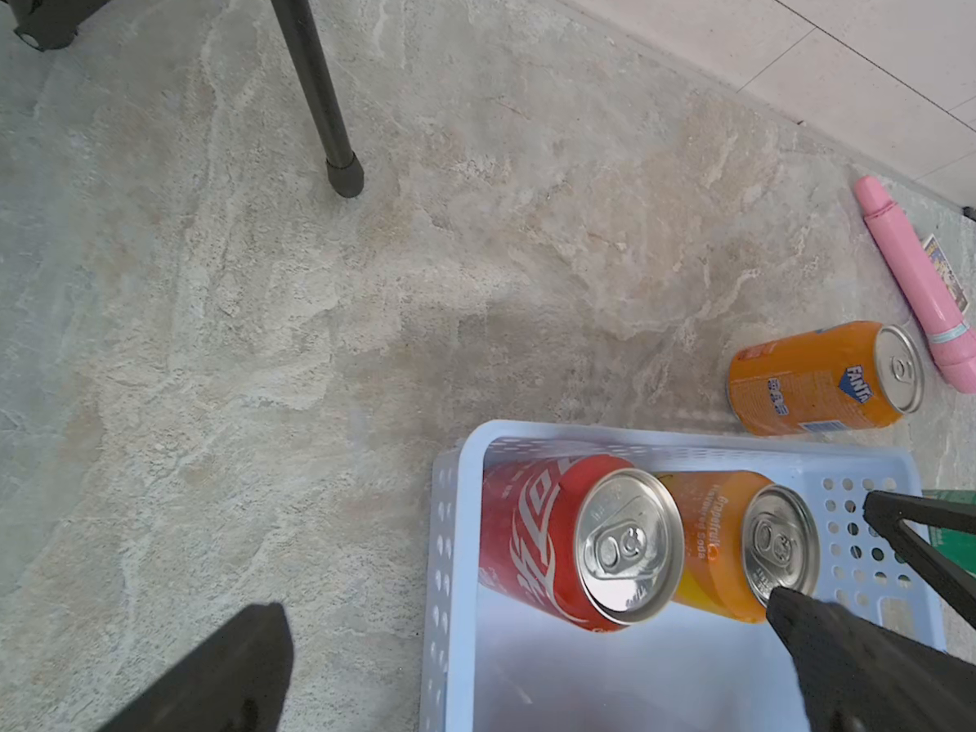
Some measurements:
Operator question: is the red Coca-Cola can @ (581, 525) on the right of the gripper? (Y/N)
=> Y
If the gripper moves 5 centimetres in the direction it points, is it still short of the red Coca-Cola can @ (581, 525), or not? (Y/N)
=> Y
